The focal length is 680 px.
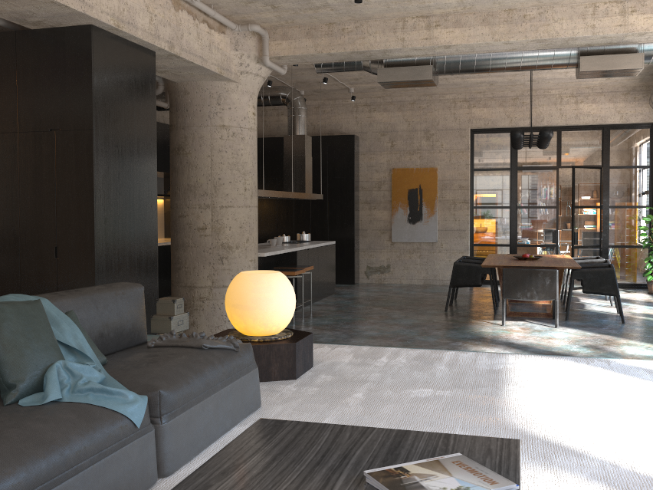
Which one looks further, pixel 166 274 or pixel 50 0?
pixel 166 274

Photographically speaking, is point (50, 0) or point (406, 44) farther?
point (406, 44)

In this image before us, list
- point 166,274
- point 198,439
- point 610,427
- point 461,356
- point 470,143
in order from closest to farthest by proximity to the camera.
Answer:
point 198,439, point 610,427, point 461,356, point 166,274, point 470,143

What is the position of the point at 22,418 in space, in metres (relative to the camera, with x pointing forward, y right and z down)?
(2.22, -0.98, 0.56)

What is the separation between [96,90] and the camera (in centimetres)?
557

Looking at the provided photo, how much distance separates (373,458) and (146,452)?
98 cm

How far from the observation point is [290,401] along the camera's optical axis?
3.76 meters

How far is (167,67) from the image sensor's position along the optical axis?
23.6ft

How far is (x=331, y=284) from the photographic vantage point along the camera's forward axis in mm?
12041

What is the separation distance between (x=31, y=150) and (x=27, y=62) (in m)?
0.73

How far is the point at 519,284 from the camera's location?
8816 millimetres

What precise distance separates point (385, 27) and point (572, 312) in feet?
16.7

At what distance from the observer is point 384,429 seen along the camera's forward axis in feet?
7.56

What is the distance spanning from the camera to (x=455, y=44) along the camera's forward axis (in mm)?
7394

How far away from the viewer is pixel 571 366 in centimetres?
455

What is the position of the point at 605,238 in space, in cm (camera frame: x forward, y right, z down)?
(1295, 534, -12)

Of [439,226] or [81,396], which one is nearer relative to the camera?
[81,396]

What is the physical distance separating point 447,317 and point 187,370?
6928 mm

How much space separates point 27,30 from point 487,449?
5.25 m

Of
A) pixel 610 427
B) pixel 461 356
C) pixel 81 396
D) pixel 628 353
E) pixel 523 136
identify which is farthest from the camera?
pixel 523 136

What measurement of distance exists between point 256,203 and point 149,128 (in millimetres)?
2323

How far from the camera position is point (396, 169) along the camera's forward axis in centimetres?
1375

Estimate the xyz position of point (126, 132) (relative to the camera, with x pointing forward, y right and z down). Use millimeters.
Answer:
(5995, -1764, -993)
